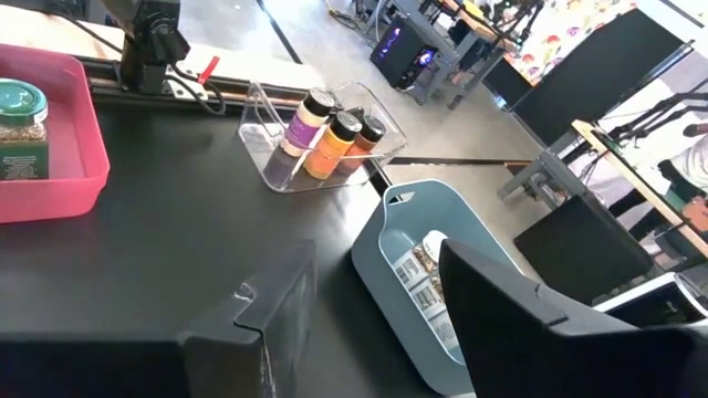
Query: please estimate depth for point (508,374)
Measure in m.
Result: Approx. 0.071 meters
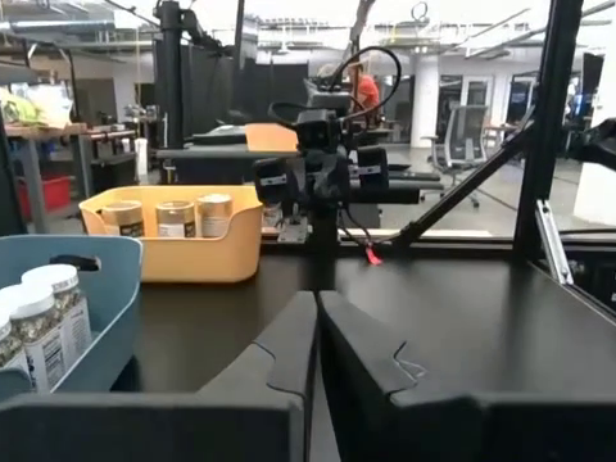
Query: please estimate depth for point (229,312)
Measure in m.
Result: Approx. 0.544 meters
